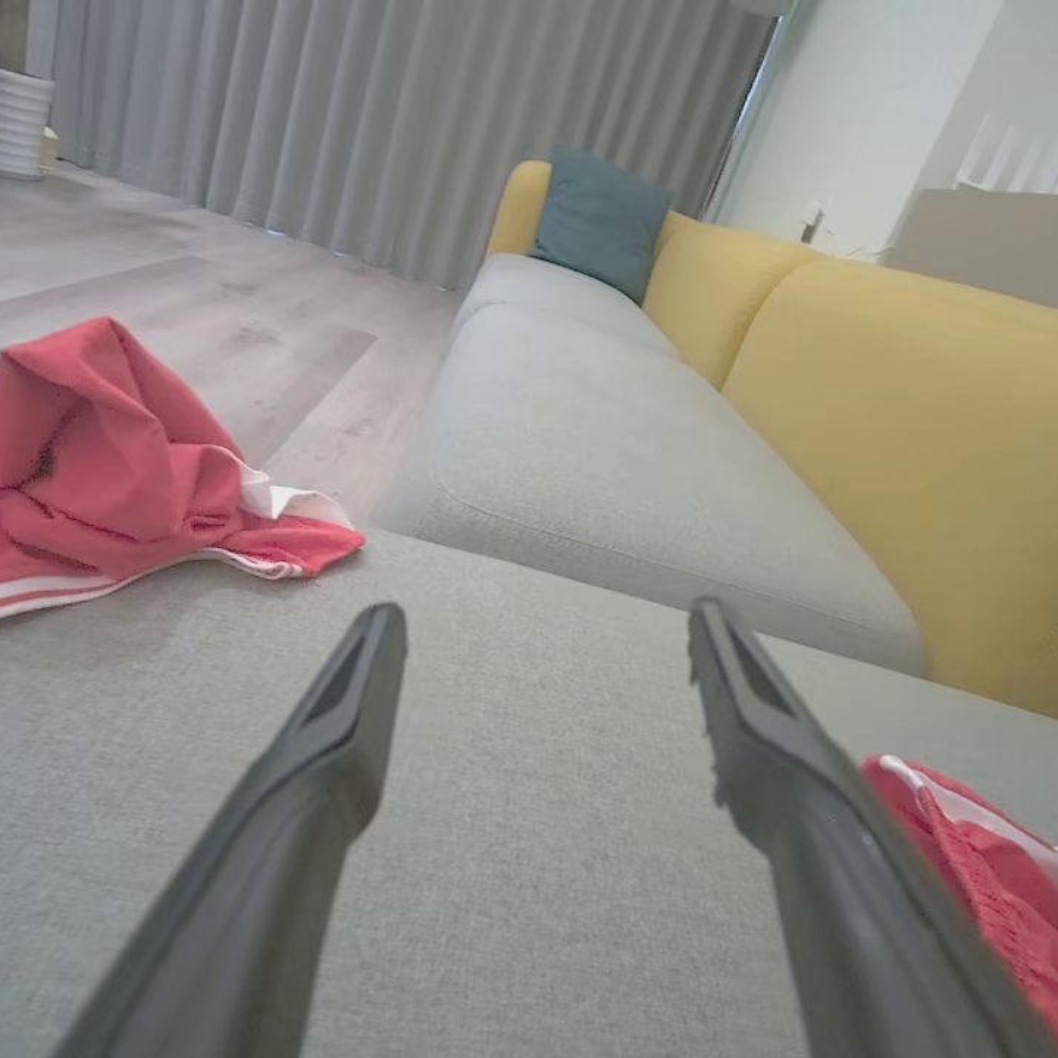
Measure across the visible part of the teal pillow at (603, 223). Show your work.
True span ≈ 42.6 cm
Edge pixels: (547, 198), (654, 247)
Apparent span = √((654 - 547)² + (247 - 198)²) = 118 px
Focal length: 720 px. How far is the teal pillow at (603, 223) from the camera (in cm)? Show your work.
Depth = focal length · true span / apparent span = 720 · 42.6 / 118 = 259.9 cm
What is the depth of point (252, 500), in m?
0.377
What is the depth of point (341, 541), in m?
0.404
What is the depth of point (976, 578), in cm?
74.8
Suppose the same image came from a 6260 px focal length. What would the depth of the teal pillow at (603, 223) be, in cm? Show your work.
Depth = focal length · true span / apparent span = 6260 · 42.6 / 118 = 2260.0 cm
